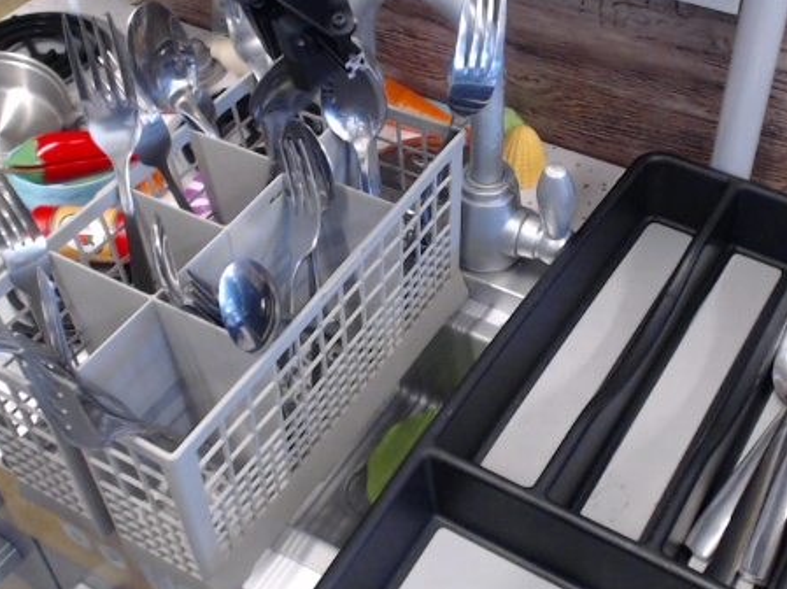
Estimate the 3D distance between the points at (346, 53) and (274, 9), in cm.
6.4
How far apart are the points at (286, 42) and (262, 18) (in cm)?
3.5
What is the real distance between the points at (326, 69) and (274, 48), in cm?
3.2
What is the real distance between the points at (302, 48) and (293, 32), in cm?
1.0
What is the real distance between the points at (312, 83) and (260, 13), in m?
0.040
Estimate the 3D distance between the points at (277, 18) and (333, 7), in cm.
6.8
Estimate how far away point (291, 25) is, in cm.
46.6
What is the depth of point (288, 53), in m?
0.483
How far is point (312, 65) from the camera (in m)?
0.501
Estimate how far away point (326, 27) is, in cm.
44.6
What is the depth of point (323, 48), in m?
0.469
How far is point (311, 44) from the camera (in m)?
0.475
